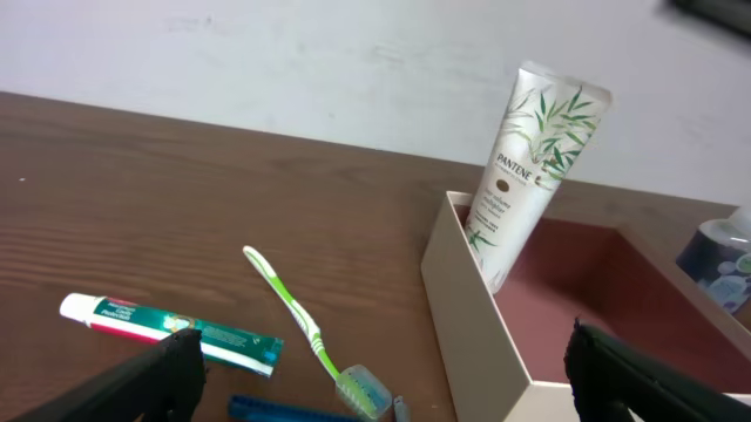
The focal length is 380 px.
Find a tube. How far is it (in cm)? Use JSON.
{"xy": [238, 347], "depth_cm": 25.9}
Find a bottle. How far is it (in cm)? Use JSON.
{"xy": [712, 259], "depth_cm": 38.1}
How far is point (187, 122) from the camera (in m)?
0.560
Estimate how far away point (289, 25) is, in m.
0.510
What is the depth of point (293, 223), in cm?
41.0
